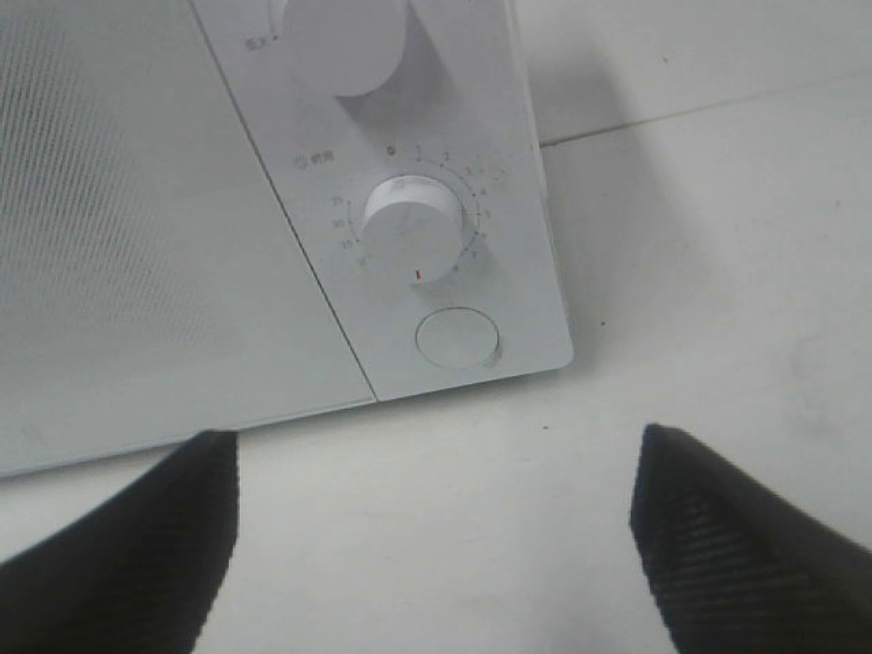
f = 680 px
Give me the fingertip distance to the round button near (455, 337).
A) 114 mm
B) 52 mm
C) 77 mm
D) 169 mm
D
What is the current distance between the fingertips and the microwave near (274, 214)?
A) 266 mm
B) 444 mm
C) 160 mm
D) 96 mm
C
